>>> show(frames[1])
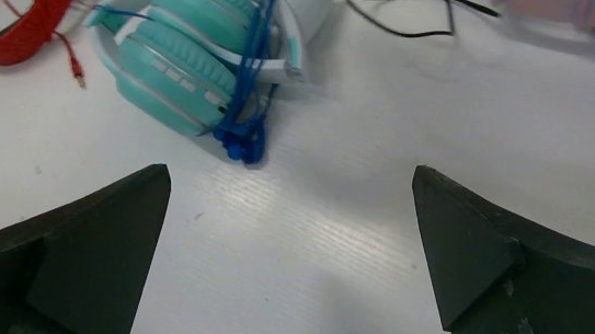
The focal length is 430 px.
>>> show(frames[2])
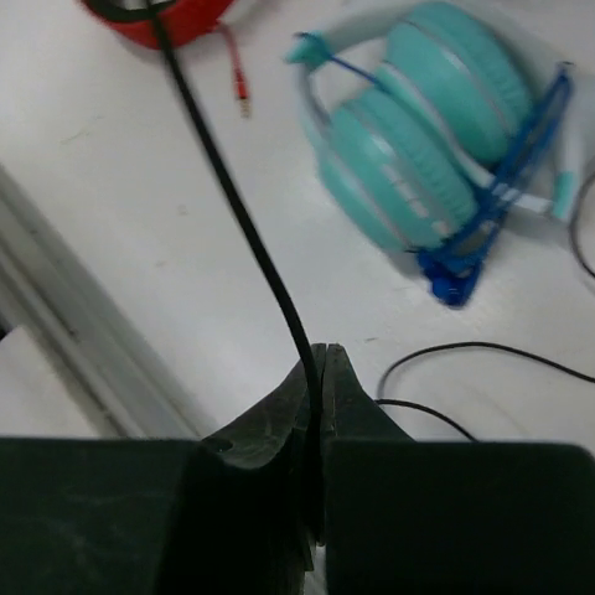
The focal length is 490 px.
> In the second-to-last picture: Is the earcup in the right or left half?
left
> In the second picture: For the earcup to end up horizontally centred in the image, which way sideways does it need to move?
left
